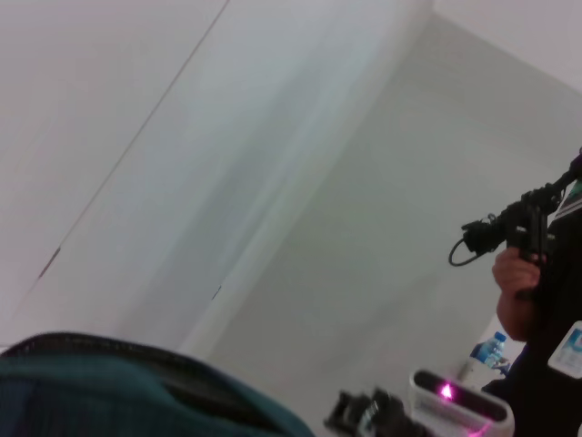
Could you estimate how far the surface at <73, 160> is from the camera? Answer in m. Depth: 0.591 m.
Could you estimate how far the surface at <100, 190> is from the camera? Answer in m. Depth: 0.662 m.
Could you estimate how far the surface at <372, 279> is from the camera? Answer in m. Depth: 1.560 m.
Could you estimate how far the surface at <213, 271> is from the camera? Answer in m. Depth: 1.180 m.
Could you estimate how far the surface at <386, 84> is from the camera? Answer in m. Depth: 1.563 m.
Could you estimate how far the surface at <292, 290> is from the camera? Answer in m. Depth: 1.543 m.
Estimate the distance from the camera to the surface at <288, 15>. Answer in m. About 0.808 m.
